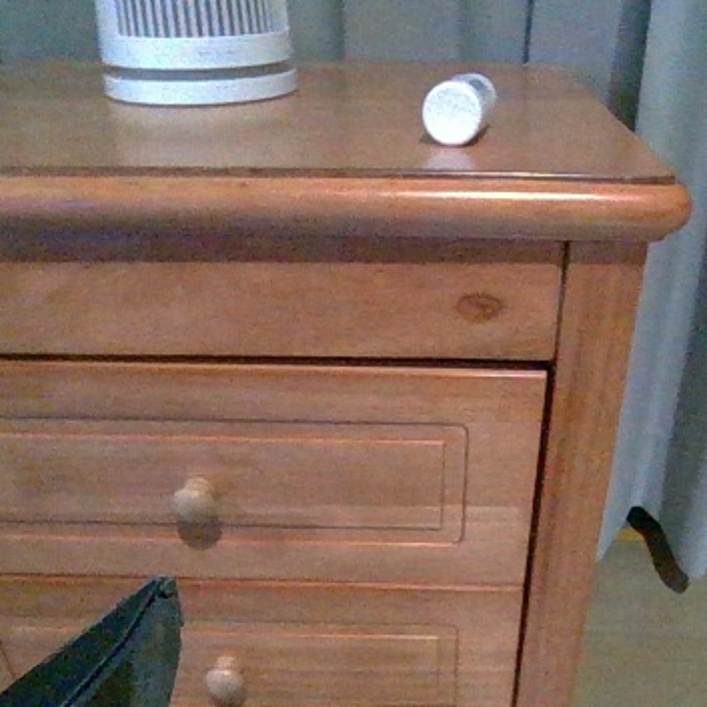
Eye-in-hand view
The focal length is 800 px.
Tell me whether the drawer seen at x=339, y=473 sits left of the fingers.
Yes
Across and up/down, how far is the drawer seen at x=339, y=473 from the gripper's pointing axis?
6.2 cm left, 17.4 cm down
